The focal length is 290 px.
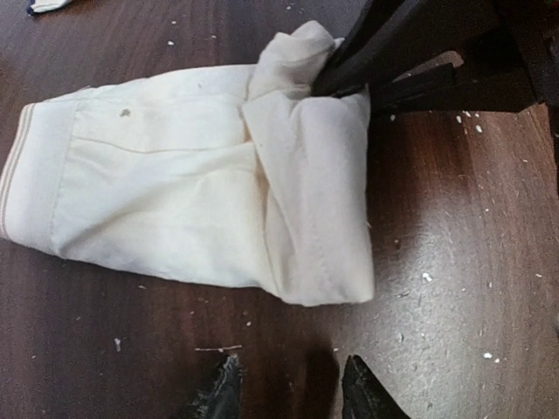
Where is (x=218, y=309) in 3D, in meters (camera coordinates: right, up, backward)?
(-0.026, -0.035, -0.107)

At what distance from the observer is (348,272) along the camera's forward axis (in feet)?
0.266

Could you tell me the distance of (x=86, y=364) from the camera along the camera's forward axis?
9.7 centimetres

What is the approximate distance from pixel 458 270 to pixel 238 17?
0.595ft

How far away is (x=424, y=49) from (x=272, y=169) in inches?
2.44

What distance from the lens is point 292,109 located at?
99 millimetres

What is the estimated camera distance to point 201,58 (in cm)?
13.9

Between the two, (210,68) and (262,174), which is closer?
(262,174)

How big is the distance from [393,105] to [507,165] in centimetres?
8.4

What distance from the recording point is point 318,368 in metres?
0.101

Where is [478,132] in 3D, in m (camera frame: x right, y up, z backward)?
(0.103, 0.046, -0.131)

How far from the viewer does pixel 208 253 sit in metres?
0.097

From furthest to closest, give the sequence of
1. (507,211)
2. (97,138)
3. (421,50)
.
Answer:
(507,211), (97,138), (421,50)

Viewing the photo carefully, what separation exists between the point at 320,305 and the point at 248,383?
41mm

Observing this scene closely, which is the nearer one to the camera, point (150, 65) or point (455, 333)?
point (455, 333)

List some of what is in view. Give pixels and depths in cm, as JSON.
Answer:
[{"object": "cream underwear", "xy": [166, 191], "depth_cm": 9.7}]

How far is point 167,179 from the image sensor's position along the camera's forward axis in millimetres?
97

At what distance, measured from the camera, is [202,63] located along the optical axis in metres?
0.138
